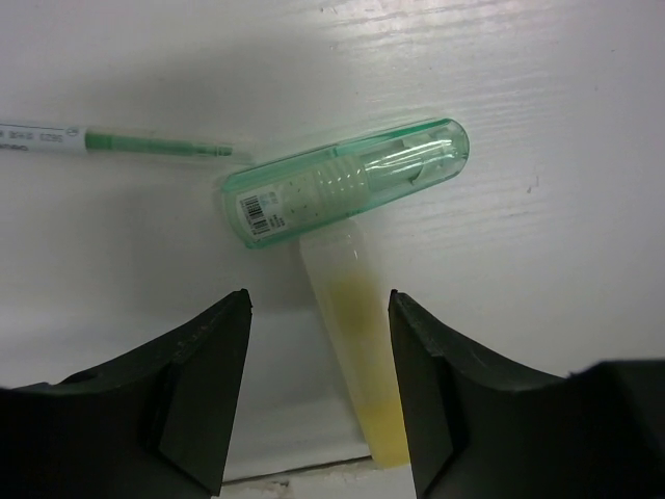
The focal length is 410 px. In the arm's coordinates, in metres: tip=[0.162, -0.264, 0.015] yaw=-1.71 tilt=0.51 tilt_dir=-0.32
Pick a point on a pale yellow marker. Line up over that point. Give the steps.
Pale yellow marker: at (336, 255)
Where the gripper would land: (316, 287)
Gap right in the image ≈ 0.008 m
Gap up in the image ≈ 0.012 m
Image right, in the arm's axes = (cos(yaw), sin(yaw)) = (cos(-1.71), sin(-1.71)) = (-0.139, -0.990)
Image up, in the arm's axes = (-sin(yaw), cos(yaw)) = (0.990, -0.139)
Move = gap right × image right + gap up × image up = 0.008 × (-0.139, -0.990) + 0.012 × (0.990, -0.139) = (0.011, -0.010) m
Goal = tip + move = (0.162, -0.264) + (0.011, -0.010) = (0.173, -0.274) m
Length of the move = √(0.011² + (-0.010)²) = 0.015 m
Lined up to begin with (within 0.02 m)? 0.015 < 0.02, so yes
